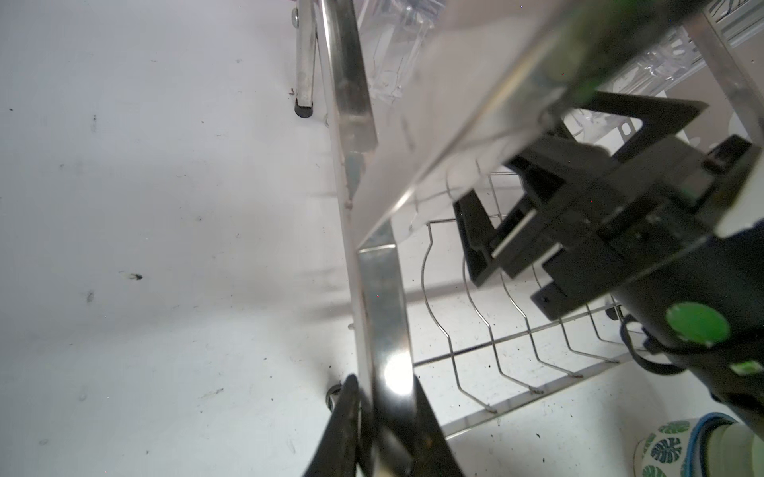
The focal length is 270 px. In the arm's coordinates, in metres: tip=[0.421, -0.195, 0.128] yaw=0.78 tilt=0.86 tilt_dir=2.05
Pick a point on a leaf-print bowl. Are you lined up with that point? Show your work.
Leaf-print bowl: pixel (663, 448)
Where the gripper would land if it went straight down: (326, 361)
Gap right in the image ≈ 0.278 m
Gap up in the image ≈ -0.069 m
Image right, in the arm's axes = (cos(yaw), sin(yaw)) = (cos(0.78), sin(0.78)) = (0.711, 0.703)
Image up, in the arm's axes = (-sin(yaw), cos(yaw)) = (-0.703, 0.711)
Move = gap right * image right + gap up * image up = 0.278 * (0.711, 0.703) + (-0.069) * (-0.703, 0.711) = (0.246, 0.146) m
Goal = tip + move = (0.421, -0.195) + (0.246, 0.146) = (0.667, -0.049) m
Distance to move = sqrt(0.246^2 + 0.146^2) = 0.286 m
Lined up (within 0.02 m)? 0.286 >= 0.02, so no
